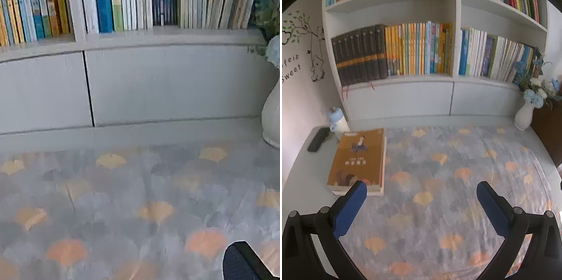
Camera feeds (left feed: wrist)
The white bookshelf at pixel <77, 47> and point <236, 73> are 32cm apart.
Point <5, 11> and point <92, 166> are 35cm apart.
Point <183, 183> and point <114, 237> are 15cm apart.
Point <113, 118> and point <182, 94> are 15cm apart.
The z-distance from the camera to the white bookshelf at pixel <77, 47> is 55cm.
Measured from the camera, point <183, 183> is 50cm away.
